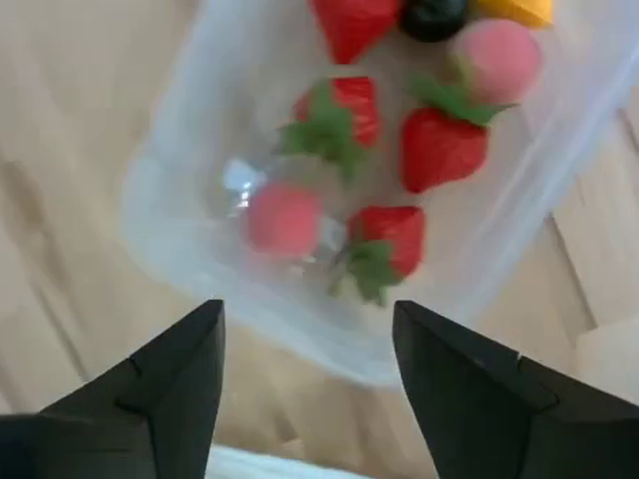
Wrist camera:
Tell me the end-effector-frame translation to the red strawberry at x=357, y=19. (Unit: centimetres) Answer in JSON. Positive means right and up and forward. -> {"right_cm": 1.7, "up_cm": 7.4, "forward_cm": 7.6}
In 3D, how far are the fingertips from the small round pink toy fruit at x=494, y=51? (Unit: centimetres) Answer in JSON. -> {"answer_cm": 11.5}
